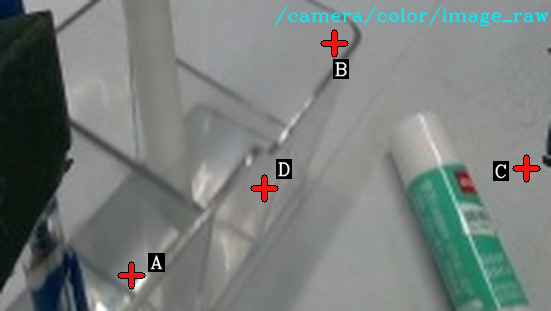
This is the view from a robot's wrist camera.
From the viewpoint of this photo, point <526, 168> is 27.7 cm away.
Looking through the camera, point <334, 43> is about 19.4 cm away.
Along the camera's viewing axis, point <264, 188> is 18.0 cm out.
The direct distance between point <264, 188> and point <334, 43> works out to 5.2 cm.
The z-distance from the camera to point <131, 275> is 22.6 cm.
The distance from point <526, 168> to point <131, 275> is 17.7 cm.
